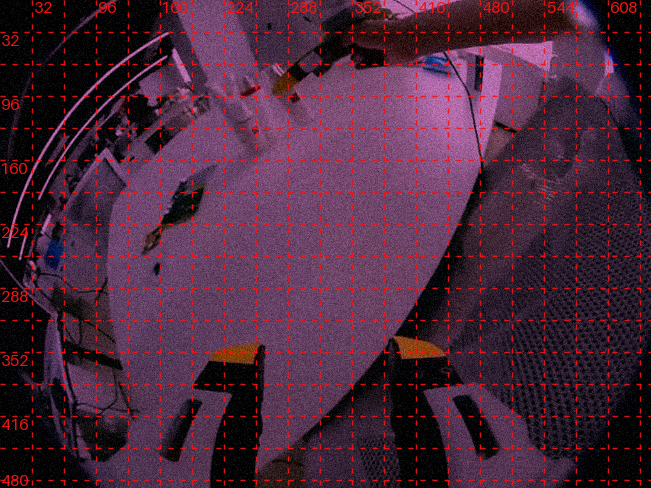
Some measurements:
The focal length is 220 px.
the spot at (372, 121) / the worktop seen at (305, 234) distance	0.28 m
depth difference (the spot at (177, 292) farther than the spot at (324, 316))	0.05 m
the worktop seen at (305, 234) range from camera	0.26 m
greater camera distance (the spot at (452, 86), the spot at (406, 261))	the spot at (452, 86)
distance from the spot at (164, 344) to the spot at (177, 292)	0.08 m
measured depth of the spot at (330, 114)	0.43 m
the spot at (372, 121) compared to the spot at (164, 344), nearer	the spot at (164, 344)
